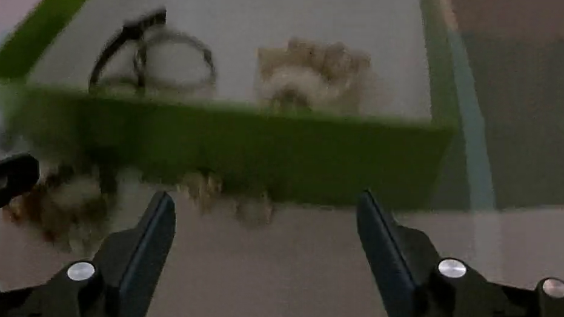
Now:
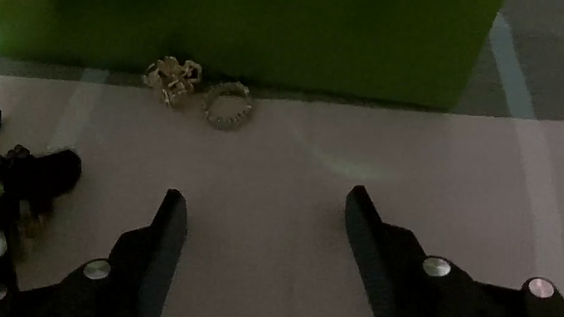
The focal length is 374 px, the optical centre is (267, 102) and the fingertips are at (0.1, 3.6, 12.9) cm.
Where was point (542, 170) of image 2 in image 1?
[494, 257]
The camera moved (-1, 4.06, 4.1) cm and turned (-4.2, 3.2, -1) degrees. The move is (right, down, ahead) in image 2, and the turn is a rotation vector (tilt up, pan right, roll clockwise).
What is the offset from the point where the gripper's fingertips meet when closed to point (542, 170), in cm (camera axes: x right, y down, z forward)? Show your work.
In image 1: (494, 257)
Lens distortion: too large to triangulate
Depth by eye ≈ 12.4 cm
Right of the camera ≈ 11.6 cm
Down from the camera ≈ 2.9 cm
Offset = (right, down, depth) - fingertips = (11.6, 2.9, 12.4) - (0.1, 3.6, 12.9) = (11.5, -0.7, -0.5) cm
Between the fingers? no
